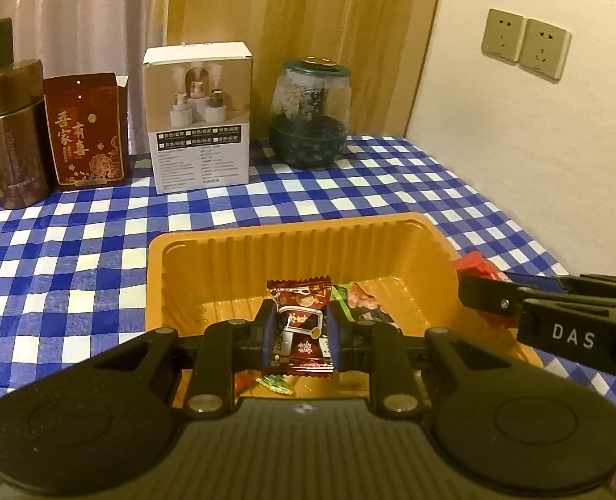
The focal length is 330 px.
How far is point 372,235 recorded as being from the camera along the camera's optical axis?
32.3 centimetres

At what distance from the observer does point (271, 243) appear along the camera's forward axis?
290 mm

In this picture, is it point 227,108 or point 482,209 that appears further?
point 482,209

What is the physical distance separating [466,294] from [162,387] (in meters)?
0.171

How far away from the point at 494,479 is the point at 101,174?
0.493 meters

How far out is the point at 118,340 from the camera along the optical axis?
0.246 meters

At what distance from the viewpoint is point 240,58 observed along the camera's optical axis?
0.339 metres

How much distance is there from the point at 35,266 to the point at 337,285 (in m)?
0.333

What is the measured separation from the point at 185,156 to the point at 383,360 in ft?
1.291

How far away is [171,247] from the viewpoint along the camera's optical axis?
0.260m

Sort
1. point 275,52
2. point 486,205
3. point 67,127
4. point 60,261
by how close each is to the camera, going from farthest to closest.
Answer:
point 486,205 → point 275,52 → point 67,127 → point 60,261

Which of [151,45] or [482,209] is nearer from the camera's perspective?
[482,209]

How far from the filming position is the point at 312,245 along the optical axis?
30.5 centimetres

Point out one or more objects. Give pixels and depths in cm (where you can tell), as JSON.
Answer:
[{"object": "glass jar", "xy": [310, 114]}, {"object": "orange plastic tray", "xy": [294, 243], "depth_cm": 29.7}, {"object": "dark red snack packet", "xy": [301, 328], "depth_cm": 14.7}, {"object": "brown canister", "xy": [13, 136]}, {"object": "white carton", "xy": [200, 123], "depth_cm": 37.6}, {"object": "red gift box", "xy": [86, 132], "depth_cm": 34.4}]

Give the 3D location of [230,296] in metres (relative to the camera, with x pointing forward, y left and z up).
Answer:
(0.302, 0.071, -0.044)

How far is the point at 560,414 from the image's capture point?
1.83 inches

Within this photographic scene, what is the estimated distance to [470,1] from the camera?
0.436 metres

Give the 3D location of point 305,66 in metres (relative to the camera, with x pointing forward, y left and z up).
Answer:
(0.428, 0.003, 0.263)
